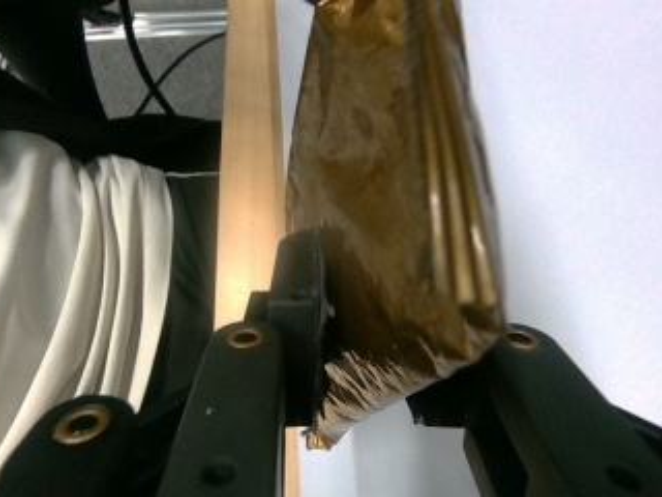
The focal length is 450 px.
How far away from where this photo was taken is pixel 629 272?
0.308 metres

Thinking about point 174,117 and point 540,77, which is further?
point 174,117

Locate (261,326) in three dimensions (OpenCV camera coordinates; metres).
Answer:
(-0.012, 0.013, 0.077)

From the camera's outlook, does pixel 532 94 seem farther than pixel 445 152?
Yes

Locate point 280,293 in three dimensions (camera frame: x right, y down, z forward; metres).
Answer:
(-0.009, 0.008, 0.081)

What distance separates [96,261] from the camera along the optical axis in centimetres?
33.1

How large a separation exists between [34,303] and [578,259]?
37.8 cm

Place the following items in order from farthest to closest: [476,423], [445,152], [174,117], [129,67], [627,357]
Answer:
[129,67] > [174,117] > [627,357] > [476,423] > [445,152]

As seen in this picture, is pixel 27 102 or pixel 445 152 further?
pixel 27 102

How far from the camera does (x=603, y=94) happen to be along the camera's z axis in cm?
36.7

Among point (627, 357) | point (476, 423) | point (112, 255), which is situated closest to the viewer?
point (476, 423)

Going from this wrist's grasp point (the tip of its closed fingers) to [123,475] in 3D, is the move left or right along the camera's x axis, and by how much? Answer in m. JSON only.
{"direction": "left", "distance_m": 0.030}

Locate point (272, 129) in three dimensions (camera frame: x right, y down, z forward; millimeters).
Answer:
(-50, -101, 379)

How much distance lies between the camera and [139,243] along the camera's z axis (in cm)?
35.5

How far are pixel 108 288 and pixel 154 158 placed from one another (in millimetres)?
184

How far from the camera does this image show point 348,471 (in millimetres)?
262

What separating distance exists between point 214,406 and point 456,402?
0.045 m

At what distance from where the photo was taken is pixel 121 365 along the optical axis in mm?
315

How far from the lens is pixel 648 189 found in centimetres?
33.2

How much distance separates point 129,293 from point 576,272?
31.9cm

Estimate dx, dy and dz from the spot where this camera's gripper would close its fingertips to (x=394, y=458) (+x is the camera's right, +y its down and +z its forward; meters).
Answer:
(0.033, 0.117, 0.151)

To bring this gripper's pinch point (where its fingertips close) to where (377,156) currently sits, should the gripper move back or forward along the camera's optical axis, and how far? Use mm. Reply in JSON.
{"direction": "back", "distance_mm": 47}

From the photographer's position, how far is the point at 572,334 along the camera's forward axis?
0.292m

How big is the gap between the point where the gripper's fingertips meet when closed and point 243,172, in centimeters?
27.1

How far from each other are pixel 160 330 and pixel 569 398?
318mm

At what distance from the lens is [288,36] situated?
0.399 meters

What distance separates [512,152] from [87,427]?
1.142ft
